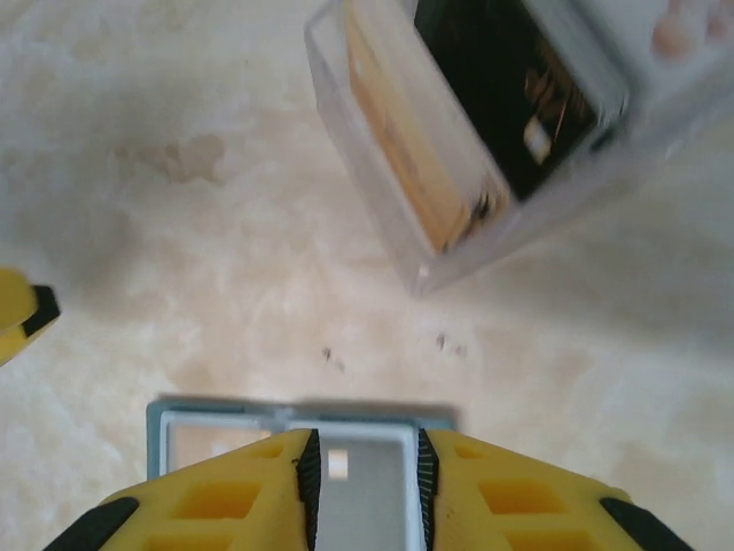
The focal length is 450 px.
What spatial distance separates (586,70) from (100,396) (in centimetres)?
27.5

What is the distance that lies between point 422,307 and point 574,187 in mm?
76

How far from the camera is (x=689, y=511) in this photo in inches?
6.16

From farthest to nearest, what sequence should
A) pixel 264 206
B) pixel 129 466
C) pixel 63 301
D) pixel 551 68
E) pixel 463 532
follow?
pixel 63 301 > pixel 129 466 > pixel 264 206 > pixel 551 68 > pixel 463 532

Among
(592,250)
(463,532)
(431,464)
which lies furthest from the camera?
(592,250)

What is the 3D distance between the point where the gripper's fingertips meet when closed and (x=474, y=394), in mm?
100

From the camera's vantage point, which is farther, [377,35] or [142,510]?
[377,35]

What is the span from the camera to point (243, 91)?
0.753ft

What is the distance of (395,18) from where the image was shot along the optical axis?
0.143m

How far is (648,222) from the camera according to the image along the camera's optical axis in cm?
16.5

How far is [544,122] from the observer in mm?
130

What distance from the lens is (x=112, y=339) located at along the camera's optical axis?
0.823 feet

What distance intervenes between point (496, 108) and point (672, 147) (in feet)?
0.241

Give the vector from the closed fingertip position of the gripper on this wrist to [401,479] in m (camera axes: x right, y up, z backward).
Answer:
(0.013, -0.043, -0.085)

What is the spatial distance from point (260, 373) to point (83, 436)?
12.5 centimetres

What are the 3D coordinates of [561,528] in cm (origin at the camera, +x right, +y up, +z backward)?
(2.5, -3.2, -5.7)

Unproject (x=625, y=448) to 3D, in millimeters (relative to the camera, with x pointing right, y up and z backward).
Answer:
(95, -62, -164)

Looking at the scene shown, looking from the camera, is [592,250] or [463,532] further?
[592,250]

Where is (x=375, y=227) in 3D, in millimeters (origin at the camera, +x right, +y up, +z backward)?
(4, 23, -201)

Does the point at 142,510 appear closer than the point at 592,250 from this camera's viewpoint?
Yes

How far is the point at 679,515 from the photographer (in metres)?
0.157

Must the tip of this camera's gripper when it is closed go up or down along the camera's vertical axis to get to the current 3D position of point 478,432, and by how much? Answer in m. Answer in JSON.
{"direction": "down", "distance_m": 0.026}

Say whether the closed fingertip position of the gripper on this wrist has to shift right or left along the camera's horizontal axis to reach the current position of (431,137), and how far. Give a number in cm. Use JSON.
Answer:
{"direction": "right", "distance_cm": 1.9}

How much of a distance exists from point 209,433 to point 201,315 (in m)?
0.059

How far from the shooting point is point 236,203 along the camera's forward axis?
227 millimetres

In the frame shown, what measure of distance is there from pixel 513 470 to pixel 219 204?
0.655 ft

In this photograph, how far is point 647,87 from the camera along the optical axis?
11.0cm
